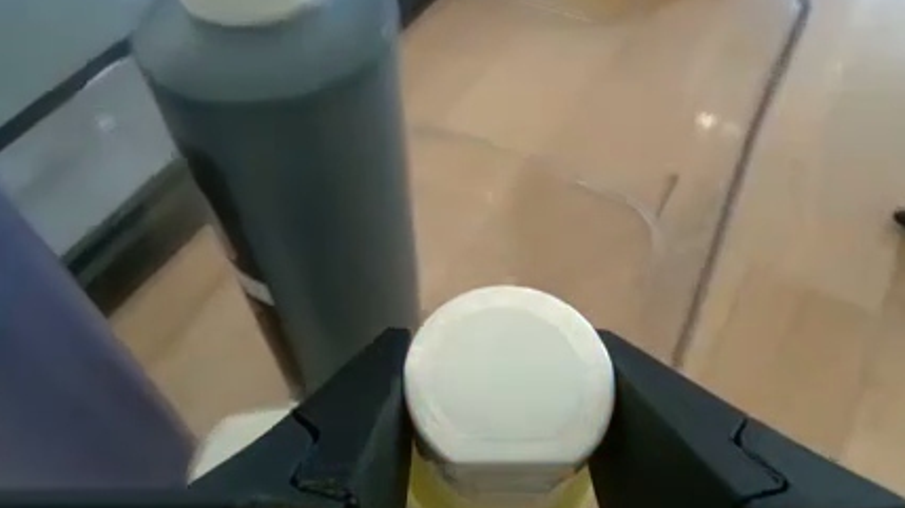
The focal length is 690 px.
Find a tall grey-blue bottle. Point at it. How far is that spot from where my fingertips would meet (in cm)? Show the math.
Where the fingertips would meet: at (493, 360), depth: about 11.0 cm
Tall grey-blue bottle: at (266, 32), depth: about 11.6 cm
Forward = object depth - fingertip depth = 11.6 - 11.0 = 0.6 cm
Right of the fingertips: about -3.8 cm
Down from the fingertips: about -5.4 cm
Distance = sqrt(forward^2 + right^2 + down^2) = sqrt(0.6^2 + (-3.8)^2 + (-5.4)^2) = 6.6 cm
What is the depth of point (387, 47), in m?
0.12
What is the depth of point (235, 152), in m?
0.12
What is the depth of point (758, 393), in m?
0.23
